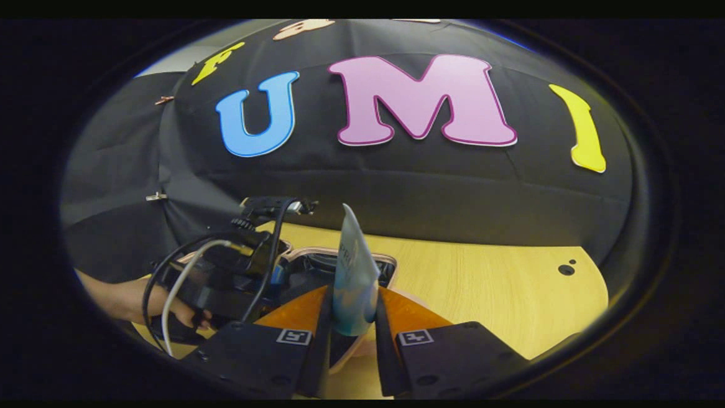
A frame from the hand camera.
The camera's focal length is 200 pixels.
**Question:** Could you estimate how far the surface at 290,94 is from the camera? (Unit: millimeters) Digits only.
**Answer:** 401

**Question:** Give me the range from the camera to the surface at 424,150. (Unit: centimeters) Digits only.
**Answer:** 36.3

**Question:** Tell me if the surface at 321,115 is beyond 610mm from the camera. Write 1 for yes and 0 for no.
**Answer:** 0

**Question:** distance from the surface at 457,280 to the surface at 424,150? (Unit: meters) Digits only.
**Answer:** 0.297

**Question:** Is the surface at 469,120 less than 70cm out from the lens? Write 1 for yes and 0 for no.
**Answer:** 1

